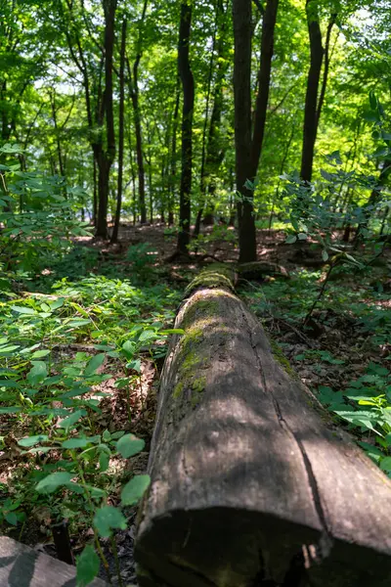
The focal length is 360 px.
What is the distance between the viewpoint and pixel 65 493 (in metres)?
2.21

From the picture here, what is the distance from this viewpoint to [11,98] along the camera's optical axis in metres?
14.5

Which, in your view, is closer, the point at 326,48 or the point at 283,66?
the point at 326,48

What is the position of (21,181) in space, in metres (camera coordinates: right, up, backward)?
(-1.40, 0.90, -2.93)

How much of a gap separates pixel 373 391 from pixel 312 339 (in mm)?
1843

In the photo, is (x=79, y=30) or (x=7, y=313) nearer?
(x=7, y=313)

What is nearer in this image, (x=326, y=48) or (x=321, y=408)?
(x=321, y=408)

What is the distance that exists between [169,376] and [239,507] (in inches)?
50.2

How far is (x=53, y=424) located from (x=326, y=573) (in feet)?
6.89

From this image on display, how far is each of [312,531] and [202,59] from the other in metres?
11.7

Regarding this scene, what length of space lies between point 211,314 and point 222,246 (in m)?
9.83

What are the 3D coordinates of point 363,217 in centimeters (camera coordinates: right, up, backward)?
(162, 73, -350)

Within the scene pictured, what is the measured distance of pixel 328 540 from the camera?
3.44 feet

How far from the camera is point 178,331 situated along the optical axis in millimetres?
2152

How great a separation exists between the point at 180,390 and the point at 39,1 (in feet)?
42.5

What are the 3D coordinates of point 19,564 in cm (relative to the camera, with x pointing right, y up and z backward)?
(-70, -107, -144)

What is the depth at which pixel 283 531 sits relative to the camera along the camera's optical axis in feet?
3.51

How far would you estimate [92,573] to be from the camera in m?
1.09

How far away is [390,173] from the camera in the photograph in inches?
138

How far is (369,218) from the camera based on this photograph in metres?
3.55

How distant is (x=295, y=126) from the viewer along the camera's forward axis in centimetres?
1544

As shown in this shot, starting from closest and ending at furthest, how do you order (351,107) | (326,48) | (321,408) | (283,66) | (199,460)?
(199,460) < (321,408) < (326,48) < (351,107) < (283,66)

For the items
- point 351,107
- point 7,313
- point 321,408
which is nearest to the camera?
point 321,408
